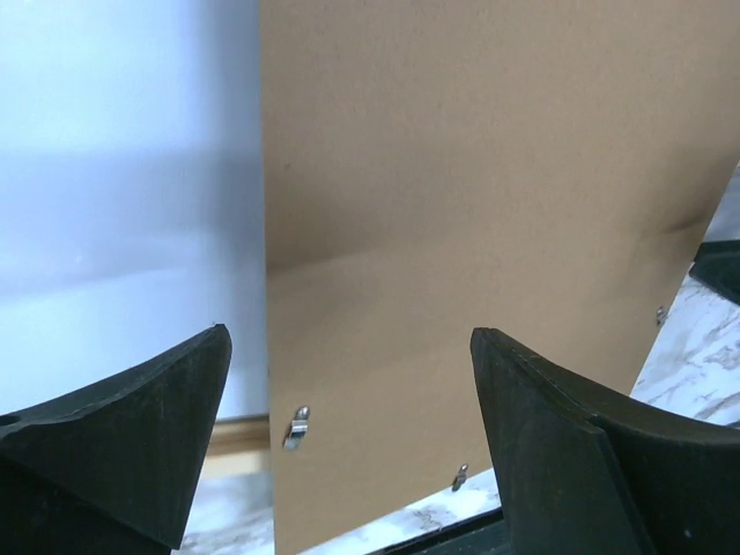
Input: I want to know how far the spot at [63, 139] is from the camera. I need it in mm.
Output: Approx. 148mm
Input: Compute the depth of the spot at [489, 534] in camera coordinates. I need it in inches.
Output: Approx. 15.7in
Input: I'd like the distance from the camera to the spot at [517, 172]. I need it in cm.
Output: Approx. 20.0cm
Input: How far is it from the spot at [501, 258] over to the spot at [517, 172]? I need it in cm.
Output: Approx. 4.4cm
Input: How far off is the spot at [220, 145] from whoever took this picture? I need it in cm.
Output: Approx. 16.7cm
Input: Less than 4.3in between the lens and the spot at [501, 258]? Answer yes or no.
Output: No
